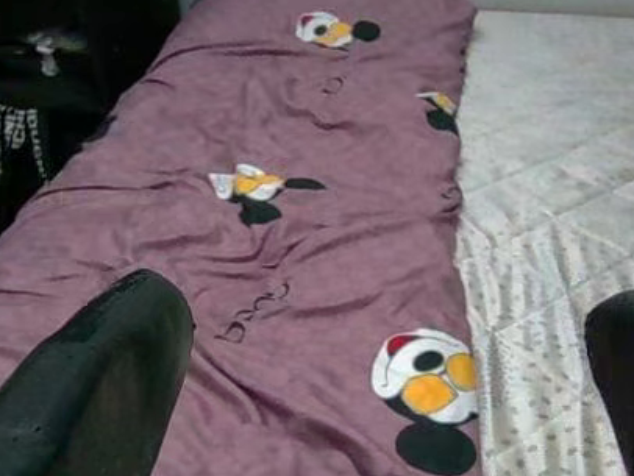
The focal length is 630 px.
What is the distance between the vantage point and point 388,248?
0.61 m

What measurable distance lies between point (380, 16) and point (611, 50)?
39.8 centimetres

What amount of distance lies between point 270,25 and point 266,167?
1.343ft

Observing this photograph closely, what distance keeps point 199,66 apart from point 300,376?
2.076 ft

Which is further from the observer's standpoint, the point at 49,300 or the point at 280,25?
the point at 280,25

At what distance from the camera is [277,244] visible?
0.64 m

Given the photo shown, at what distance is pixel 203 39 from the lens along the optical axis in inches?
40.68

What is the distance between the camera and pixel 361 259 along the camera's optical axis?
0.60m

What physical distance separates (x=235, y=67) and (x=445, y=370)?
2.070 feet

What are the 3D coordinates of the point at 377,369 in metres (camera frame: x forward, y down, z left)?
(0.502, 0.105, -0.048)

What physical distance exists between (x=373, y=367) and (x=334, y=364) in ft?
0.10

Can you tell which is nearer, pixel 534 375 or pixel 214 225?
pixel 534 375

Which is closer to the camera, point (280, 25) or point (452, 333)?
point (452, 333)

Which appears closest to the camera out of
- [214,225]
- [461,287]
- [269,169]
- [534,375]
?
[534,375]

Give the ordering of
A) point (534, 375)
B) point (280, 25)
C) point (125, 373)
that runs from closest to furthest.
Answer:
1. point (125, 373)
2. point (534, 375)
3. point (280, 25)

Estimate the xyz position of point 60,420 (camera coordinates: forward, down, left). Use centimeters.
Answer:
(6.2, 1.8, 2.5)

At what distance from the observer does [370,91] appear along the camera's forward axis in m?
0.88

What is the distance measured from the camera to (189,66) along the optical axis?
0.98 m

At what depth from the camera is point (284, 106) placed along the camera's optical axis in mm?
871

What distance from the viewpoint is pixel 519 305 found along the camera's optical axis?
585 mm

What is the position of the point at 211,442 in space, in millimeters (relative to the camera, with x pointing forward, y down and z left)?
(451, 147, 75)

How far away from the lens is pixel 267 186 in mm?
710

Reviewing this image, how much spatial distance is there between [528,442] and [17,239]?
0.55m
